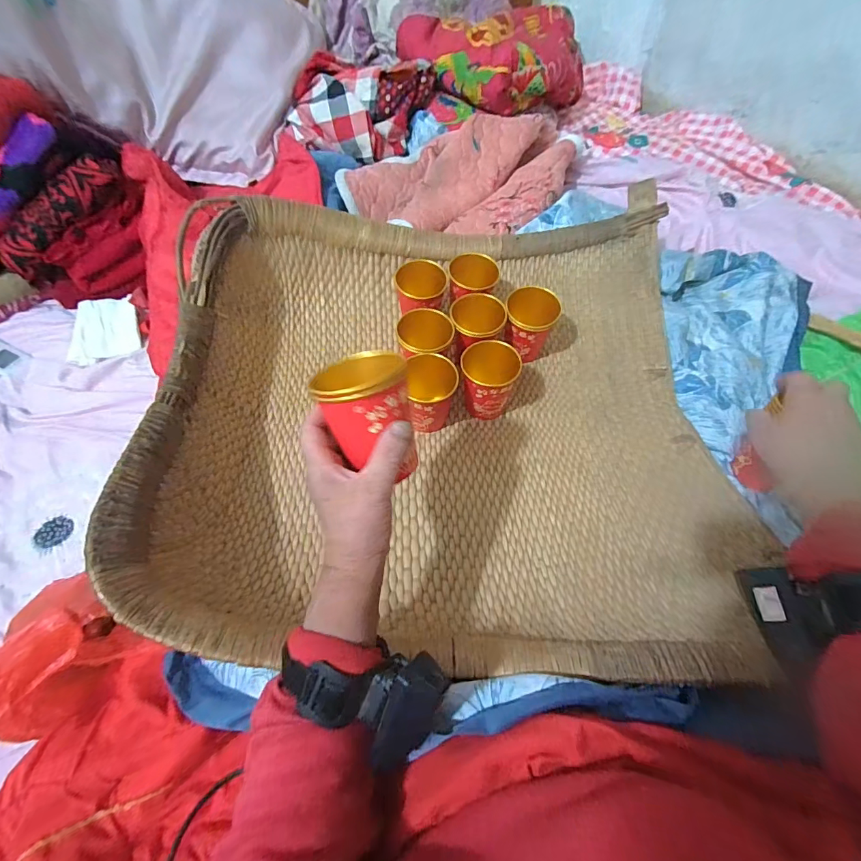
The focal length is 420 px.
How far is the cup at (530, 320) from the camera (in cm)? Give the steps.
Endpoints: (532, 286), (532, 362)
True size ≈ 10.4 cm
Apparent size = 362 - 286 = 76 px
Distance = focal length * true size / apparent size = 420 * 10.4 / 76 = 57.5 cm
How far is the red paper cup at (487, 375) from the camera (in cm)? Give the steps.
Endpoints: (491, 340), (491, 420)
True size ≈ 10.2 cm
Apparent size = 420 - 340 = 80 px
Distance = focal length * true size / apparent size = 420 * 10.2 / 80 = 53.5 cm
